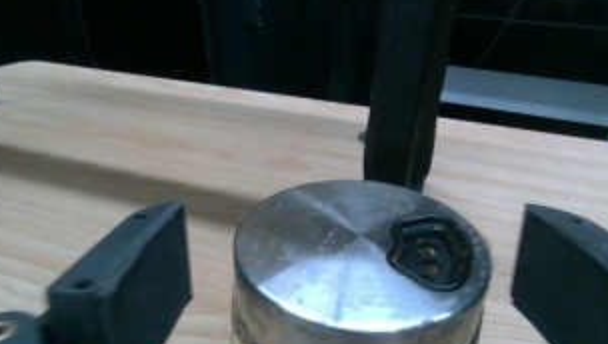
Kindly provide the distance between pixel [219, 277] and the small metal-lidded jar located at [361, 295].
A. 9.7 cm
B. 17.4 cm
B. 17.4 cm
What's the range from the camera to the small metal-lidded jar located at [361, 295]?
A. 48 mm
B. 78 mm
B. 78 mm
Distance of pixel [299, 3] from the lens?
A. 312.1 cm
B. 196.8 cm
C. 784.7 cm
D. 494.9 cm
B. 196.8 cm
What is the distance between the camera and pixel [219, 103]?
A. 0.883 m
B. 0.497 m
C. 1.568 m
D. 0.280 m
B. 0.497 m
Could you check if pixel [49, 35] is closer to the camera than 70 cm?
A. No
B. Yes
A. No
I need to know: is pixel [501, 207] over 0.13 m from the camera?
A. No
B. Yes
B. Yes
